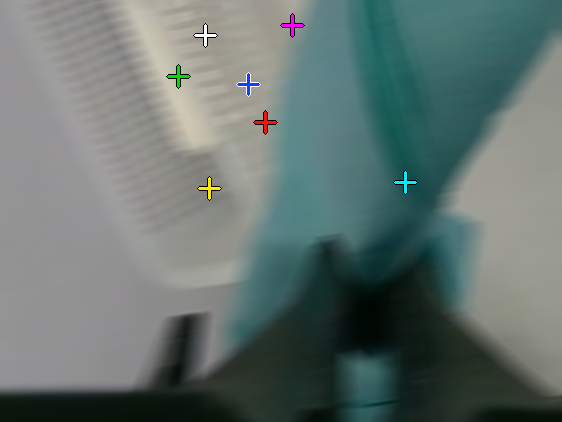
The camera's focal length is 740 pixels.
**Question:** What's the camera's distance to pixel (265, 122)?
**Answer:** approx. 52.6 cm

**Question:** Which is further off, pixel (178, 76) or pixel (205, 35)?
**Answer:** pixel (178, 76)

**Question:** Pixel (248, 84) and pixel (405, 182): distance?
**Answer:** approx. 42.5 cm

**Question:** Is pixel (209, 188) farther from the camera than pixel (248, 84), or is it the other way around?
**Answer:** pixel (209, 188)

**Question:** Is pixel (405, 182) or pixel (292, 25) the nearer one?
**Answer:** pixel (405, 182)

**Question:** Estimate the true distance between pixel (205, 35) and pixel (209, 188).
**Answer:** approx. 24.5 cm

